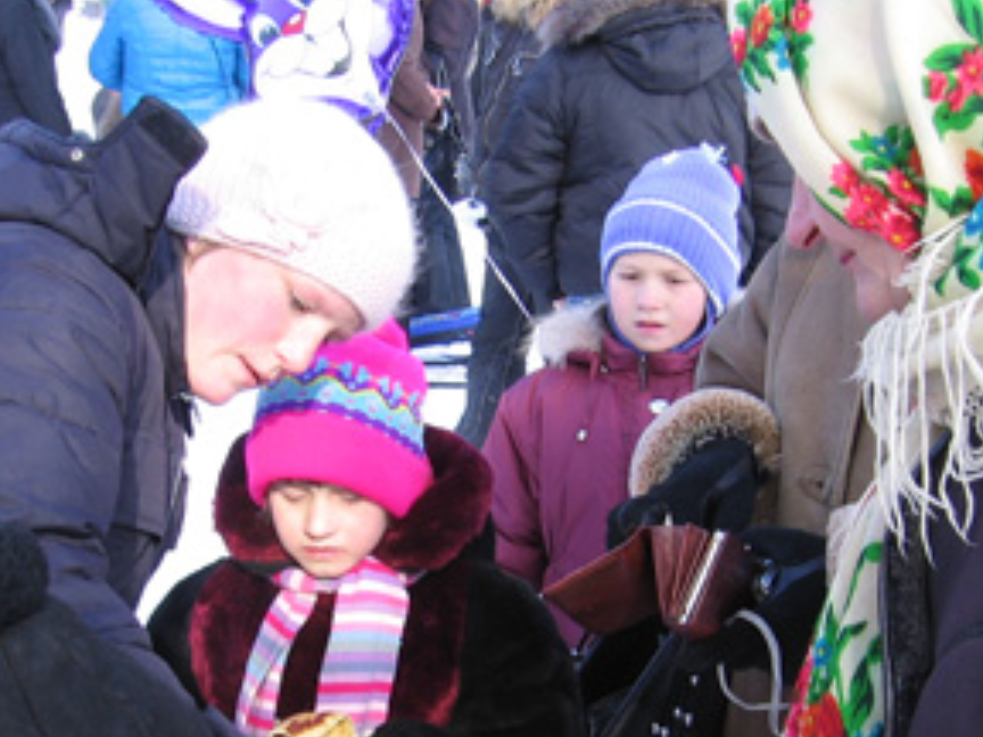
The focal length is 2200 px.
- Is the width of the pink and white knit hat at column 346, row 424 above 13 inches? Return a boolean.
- False
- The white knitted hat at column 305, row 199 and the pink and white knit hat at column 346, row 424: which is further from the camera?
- The pink and white knit hat, I'd say.
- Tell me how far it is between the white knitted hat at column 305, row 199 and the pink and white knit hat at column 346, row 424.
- Roughly 391 millimetres in a straight line.
